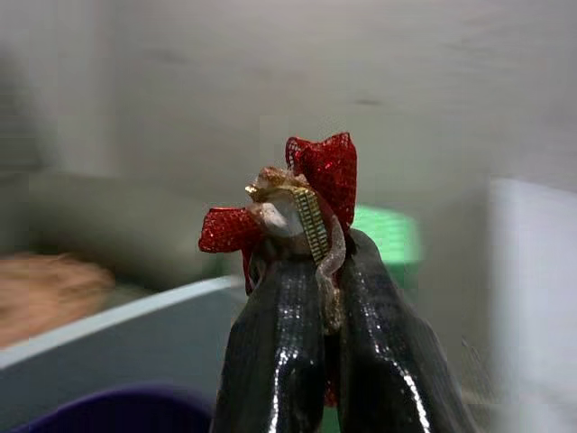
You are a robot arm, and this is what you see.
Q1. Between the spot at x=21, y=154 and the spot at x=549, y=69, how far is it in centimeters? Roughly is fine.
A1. 124 cm

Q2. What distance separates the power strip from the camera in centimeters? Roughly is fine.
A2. not in the image

